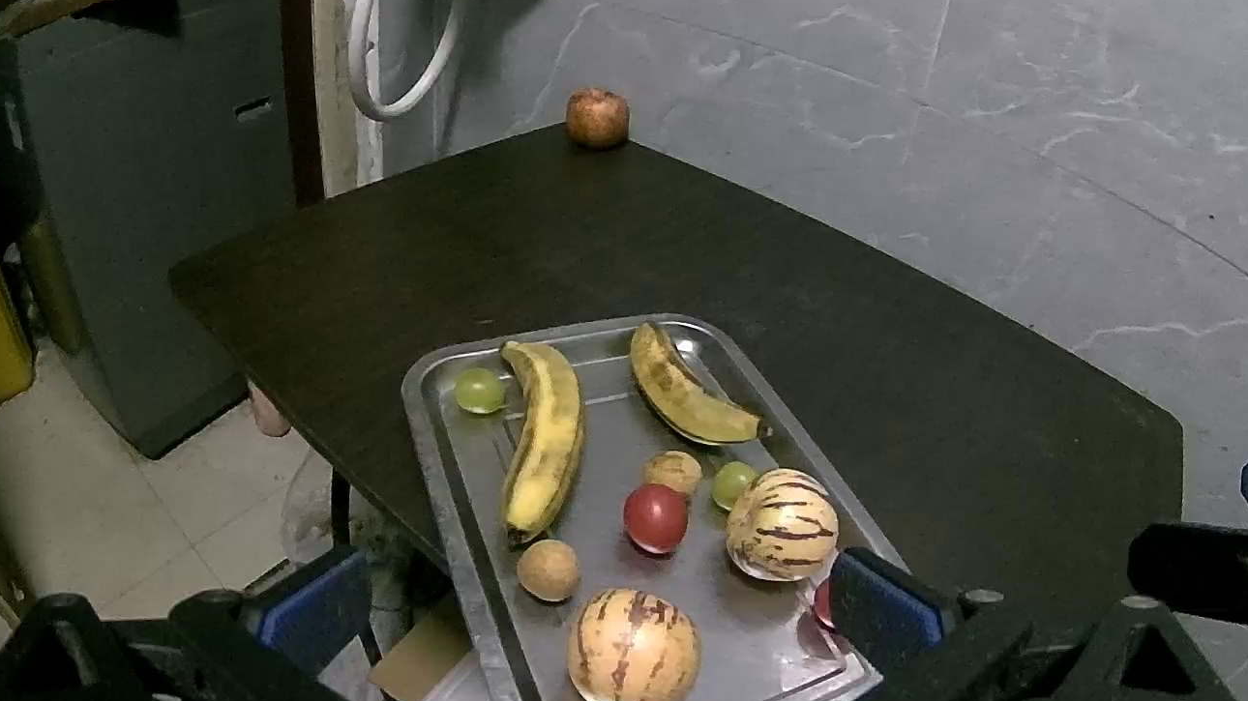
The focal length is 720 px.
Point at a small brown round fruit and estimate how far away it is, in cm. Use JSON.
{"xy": [595, 112], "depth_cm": 68.1}
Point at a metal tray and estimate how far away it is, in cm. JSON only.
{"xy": [773, 671], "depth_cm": 29.8}
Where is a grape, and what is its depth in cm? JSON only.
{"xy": [477, 392], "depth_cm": 39.2}
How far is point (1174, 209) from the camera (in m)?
0.422
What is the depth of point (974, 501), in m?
0.390
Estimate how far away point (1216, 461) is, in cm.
47.1
